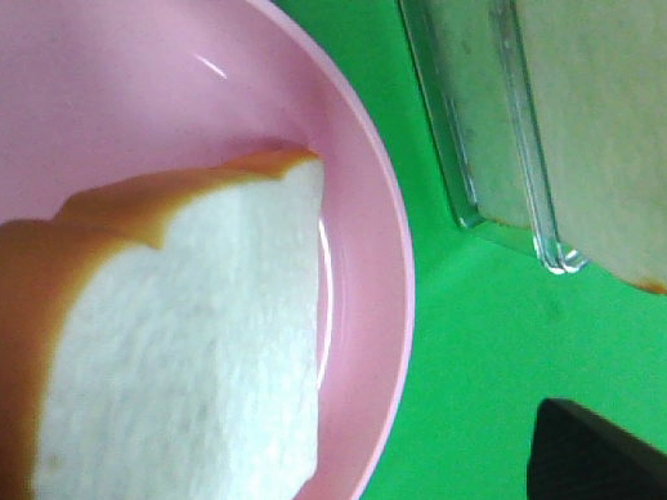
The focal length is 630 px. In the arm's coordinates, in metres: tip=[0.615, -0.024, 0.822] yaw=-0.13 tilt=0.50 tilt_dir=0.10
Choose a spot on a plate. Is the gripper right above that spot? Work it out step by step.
Plate: at (9, 106)
Where the gripper would land: (146, 325)
Gap right in the picture ≈ -0.033 m
Gap up in the picture ≈ 0.061 m
Picture right, in the arm's axes = (cos(yaw), sin(yaw)) = (cos(-0.13), sin(-0.13)) = (0.992, -0.130)
Picture up, in the arm's axes = (-sin(yaw), cos(yaw)) = (0.130, 0.992)
Move = gap right × picture right + gap up × picture up = -0.033 × (0.992, -0.130) + 0.061 × (0.130, 0.992) = (-0.025, 0.065) m
New position = tip + move = (0.615, -0.024) + (-0.025, 0.065) = (0.590, 0.041) m
Length of the move = √((-0.025)² + 0.065²) = 0.070 m
Lined up (within 0.02 m)? 0.070 ≥ 0.02, so no
